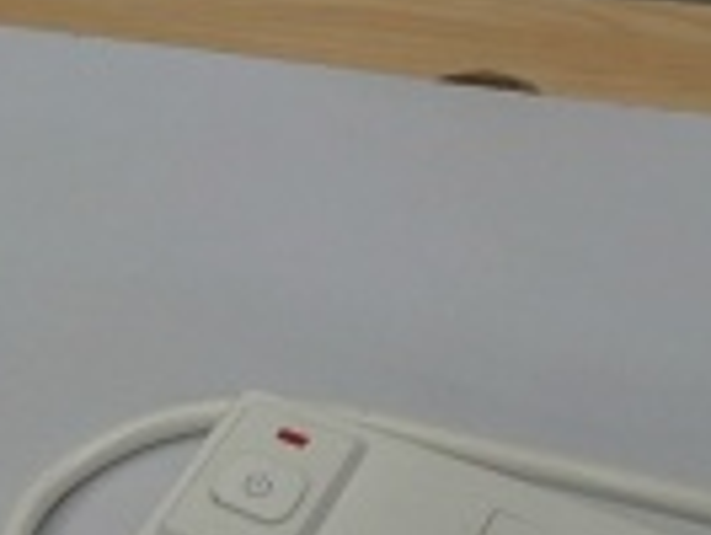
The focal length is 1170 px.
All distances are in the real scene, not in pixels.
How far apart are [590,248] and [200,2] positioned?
231 millimetres

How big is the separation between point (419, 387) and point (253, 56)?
0.546 ft

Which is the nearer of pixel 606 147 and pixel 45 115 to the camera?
pixel 606 147

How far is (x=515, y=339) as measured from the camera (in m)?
0.296

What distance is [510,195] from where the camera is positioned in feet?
1.108

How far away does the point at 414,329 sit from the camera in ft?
0.988

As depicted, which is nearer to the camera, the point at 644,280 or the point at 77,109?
the point at 644,280

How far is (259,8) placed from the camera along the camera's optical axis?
47.2 centimetres

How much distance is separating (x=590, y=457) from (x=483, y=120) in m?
0.134

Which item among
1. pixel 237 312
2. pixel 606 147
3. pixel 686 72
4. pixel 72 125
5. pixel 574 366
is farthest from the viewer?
pixel 686 72

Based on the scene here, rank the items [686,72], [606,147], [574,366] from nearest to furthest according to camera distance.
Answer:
[574,366] → [606,147] → [686,72]

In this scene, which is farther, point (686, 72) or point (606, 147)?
point (686, 72)

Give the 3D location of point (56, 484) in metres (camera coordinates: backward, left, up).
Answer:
(-0.267, 0.069, -0.050)

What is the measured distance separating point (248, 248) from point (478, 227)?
6.5 cm

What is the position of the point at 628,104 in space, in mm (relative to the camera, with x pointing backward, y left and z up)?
(-401, -92, 56)

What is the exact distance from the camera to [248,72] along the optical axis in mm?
398

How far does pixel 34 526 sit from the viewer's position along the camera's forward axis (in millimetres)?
260

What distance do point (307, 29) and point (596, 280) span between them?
7.67 inches

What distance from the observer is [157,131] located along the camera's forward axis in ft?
1.241

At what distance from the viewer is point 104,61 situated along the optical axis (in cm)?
41.4

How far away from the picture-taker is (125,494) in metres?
0.271

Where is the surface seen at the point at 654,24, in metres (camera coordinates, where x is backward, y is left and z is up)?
(-0.436, -0.110, 0.091)

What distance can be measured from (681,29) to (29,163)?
9.42 inches
